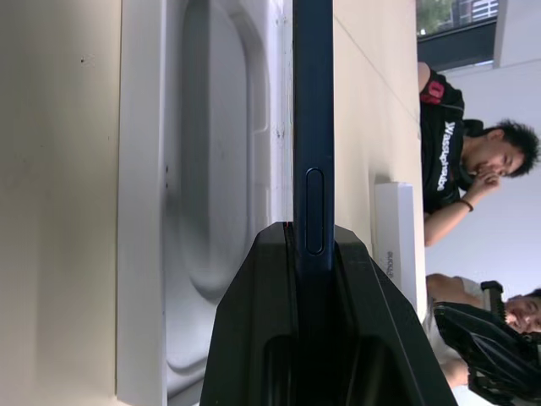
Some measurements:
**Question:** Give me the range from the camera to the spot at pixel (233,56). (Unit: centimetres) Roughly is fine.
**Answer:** 15 cm

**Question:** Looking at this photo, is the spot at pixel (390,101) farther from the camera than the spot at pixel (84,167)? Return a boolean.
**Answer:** True

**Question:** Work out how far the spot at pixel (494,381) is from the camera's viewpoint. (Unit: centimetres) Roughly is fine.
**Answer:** 20 cm

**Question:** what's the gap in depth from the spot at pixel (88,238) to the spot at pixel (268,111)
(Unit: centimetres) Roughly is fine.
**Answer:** 7 cm

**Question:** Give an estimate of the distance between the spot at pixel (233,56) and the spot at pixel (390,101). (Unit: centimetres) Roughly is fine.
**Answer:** 33 cm

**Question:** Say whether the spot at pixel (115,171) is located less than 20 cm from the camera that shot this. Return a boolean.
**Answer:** True

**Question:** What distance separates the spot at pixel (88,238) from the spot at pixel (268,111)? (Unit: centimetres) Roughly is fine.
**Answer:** 10 cm

